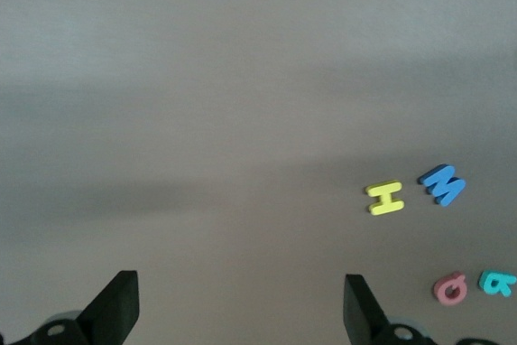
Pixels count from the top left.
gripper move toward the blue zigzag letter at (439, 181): right by 18.3 cm; up by 2.3 cm; forward by 18.1 cm
